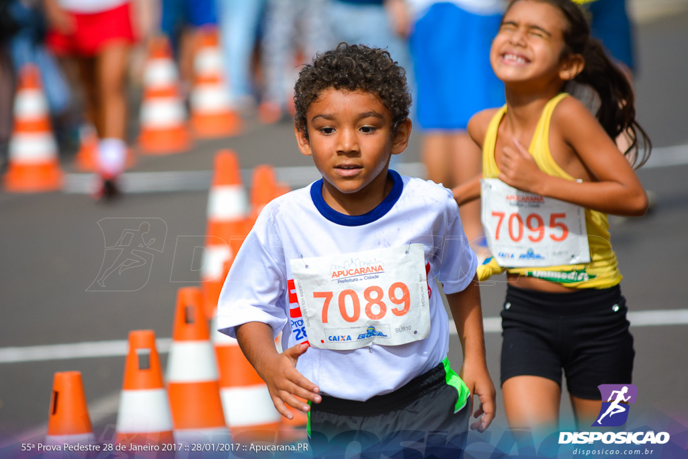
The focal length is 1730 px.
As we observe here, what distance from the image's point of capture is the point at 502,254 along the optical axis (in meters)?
6.27

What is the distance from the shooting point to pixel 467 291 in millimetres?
5160

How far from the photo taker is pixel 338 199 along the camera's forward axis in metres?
4.89

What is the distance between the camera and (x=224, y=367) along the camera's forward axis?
7730 millimetres

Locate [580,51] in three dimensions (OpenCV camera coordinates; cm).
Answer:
(89, -67, 652)

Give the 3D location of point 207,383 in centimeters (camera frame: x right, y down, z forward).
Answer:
(-55, 62, 701)

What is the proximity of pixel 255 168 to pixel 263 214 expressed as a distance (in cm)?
1285

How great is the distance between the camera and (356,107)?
4633mm

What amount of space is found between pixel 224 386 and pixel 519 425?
2.02 metres

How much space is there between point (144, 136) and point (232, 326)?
15.7 meters

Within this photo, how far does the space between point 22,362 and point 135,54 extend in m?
21.8

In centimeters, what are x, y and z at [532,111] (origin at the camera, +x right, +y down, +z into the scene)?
(70, -44, 639)

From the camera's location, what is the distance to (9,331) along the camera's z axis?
10.4 m

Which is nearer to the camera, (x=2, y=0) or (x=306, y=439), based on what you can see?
(x=306, y=439)

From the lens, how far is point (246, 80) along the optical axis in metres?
23.3

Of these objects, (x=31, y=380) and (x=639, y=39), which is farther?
(x=639, y=39)

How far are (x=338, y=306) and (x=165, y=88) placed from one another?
50.8 ft

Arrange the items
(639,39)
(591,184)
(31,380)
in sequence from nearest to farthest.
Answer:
(591,184)
(31,380)
(639,39)

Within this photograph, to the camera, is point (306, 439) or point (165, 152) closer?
point (306, 439)

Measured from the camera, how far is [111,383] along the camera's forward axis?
8.84 metres

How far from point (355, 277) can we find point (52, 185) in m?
13.1

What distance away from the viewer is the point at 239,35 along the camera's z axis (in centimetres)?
2202

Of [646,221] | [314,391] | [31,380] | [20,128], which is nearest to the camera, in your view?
[314,391]
